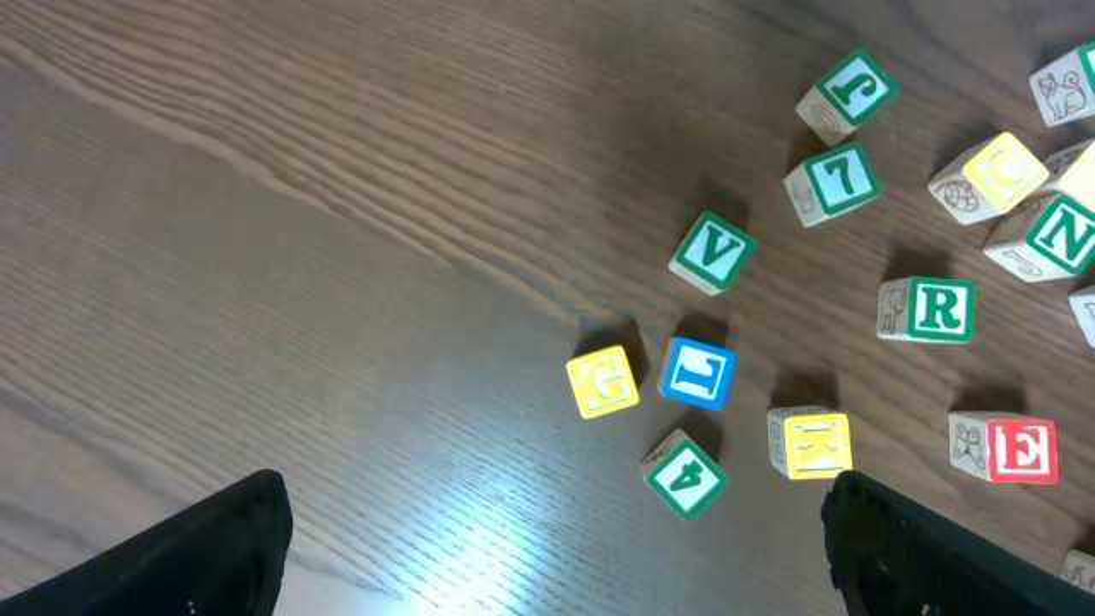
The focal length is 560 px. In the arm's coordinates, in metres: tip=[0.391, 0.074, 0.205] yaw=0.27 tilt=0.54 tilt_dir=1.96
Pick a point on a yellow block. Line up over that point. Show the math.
Yellow block: pixel (599, 370)
Where the gripper would land: (574, 404)
Error right in the image ≈ 0.013 m
Error up in the image ≈ 0.017 m
Image right, in the arm's axes = (cos(yaw), sin(yaw)) = (cos(0.27), sin(0.27)) = (0.964, 0.267)
Image up, in the arm's axes = (-sin(yaw), cos(yaw)) = (-0.267, 0.964)
Move = error right × image right + error up × image up = 0.013 × (0.964, 0.267) + 0.017 × (-0.267, 0.964) = (0.008, 0.020) m
Goal = tip + move = (0.391, 0.074) + (0.008, 0.020) = (0.399, 0.094) m
Length of the move = √(0.008² + 0.020²) = 0.022 m
Already lined up (within 0.02 m)? 0.022 ≥ 0.02, so no
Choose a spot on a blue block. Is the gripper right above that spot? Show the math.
Blue block: pixel (697, 367)
Where the gripper would land: (574, 404)
Error right in the image ≈ 0.060 m
Error up in the image ≈ 0.019 m
Image right, in the arm's axes = (cos(yaw), sin(yaw)) = (cos(0.27), sin(0.27)) = (0.964, 0.267)
Image up, in the arm's axes = (-sin(yaw), cos(yaw)) = (-0.267, 0.964)
Move = error right × image right + error up × image up = 0.060 × (0.964, 0.267) + 0.019 × (-0.267, 0.964) = (0.053, 0.034) m
Goal = tip + move = (0.391, 0.074) + (0.053, 0.034) = (0.444, 0.108) m
Length of the move = √(0.053² + 0.034²) = 0.063 m
Lined up (within 0.02 m)? 0.063 ≥ 0.02, so no
